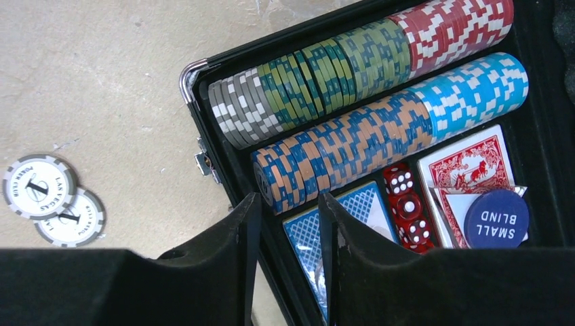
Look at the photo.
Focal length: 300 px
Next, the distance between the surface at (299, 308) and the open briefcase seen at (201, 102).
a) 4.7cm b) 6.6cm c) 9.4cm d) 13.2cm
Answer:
d) 13.2cm
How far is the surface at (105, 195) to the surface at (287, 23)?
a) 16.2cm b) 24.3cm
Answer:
a) 16.2cm
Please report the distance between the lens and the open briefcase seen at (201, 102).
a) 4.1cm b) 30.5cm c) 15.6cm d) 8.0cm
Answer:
c) 15.6cm
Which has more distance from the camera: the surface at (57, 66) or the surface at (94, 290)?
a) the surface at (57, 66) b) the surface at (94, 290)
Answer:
a) the surface at (57, 66)
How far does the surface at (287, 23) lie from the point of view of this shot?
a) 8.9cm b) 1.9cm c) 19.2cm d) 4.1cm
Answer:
c) 19.2cm
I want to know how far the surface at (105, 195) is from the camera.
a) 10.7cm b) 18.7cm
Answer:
b) 18.7cm
